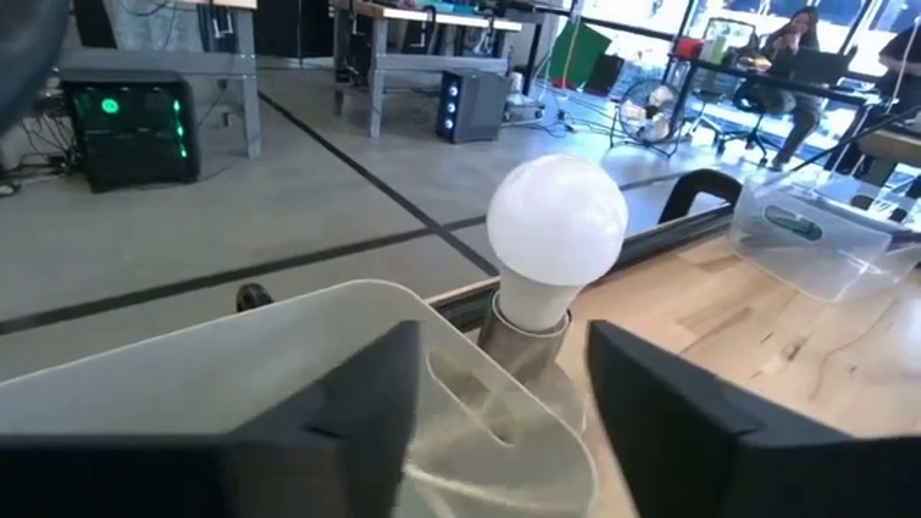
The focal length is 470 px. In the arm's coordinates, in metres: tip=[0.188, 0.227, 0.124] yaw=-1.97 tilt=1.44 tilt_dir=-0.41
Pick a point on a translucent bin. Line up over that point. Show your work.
Translucent bin: pixel (500, 461)
Where the gripper would land: below the picture
Error right in the picture ≈ 0.014 m
Error up in the picture ≈ 0.043 m
Picture right, in the arm's axes = (cos(yaw), sin(yaw)) = (cos(-1.97), sin(-1.97)) = (-0.389, -0.921)
Picture up, in the arm's axes = (-sin(yaw), cos(yaw)) = (0.921, -0.389)
Move = error right * picture right + error up * picture up = 0.014 * (-0.389, -0.921) + 0.043 * (0.921, -0.389) = (0.034, -0.030) m
New position = tip + move = (0.188, 0.227) + (0.034, -0.030) = (0.222, 0.197) m
Length of the move = sqrt(0.034^2 + (-0.030)^2) = 0.045 m
Already lined up (within 0.02 m)? 0.045 >= 0.02, so no
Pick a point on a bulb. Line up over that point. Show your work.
Bulb: pixel (557, 206)
Where the gripper would land: below the picture
Error right in the picture ≈ 0.026 m
Error up in the picture ≈ 0.083 m
Picture right, in the arm's axes = (cos(yaw), sin(yaw)) = (cos(-1.97), sin(-1.97)) = (-0.389, -0.921)
Picture up, in the arm's axes = (-sin(yaw), cos(yaw)) = (0.921, -0.389)
Move = error right * picture right + error up * picture up = 0.026 * (-0.389, -0.921) + 0.083 * (0.921, -0.389) = (0.066, -0.056) m
New position = tip + move = (0.188, 0.227) + (0.066, -0.056) = (0.254, 0.171) m
Length of the move = sqrt(0.066^2 + (-0.056)^2) = 0.087 m
Already lined up (within 0.02 m)? 0.087 >= 0.02, so no
